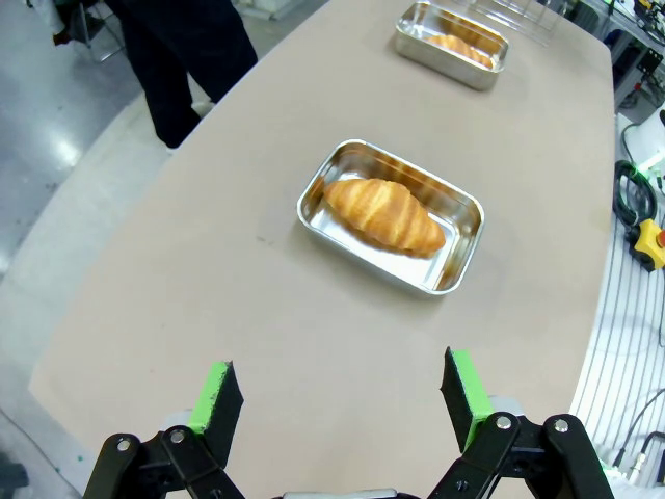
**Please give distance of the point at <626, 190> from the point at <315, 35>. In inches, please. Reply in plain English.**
The point at <626, 190> and the point at <315, 35> are 28.5 inches apart.

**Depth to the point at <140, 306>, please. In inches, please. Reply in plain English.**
Seen from the camera, the point at <140, 306> lies at a depth of 15.2 inches.

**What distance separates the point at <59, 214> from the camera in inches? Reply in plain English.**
The point at <59, 214> is at a depth of 54.9 inches.

